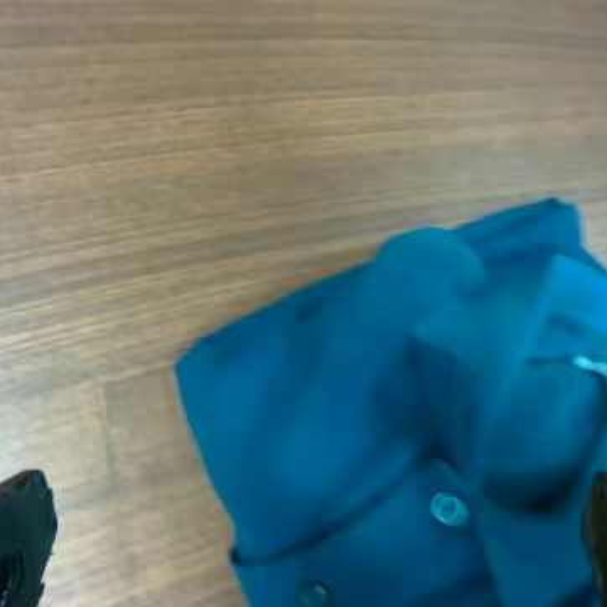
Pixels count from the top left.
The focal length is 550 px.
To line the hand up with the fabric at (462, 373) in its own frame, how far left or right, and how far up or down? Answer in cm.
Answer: To line the gripper up with the fabric at (462, 373) in its own frame, it should move 5.8 cm to the right and 5.2 cm down.
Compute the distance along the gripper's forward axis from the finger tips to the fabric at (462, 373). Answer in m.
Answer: The fabric at (462, 373) is 0.119 m ahead.
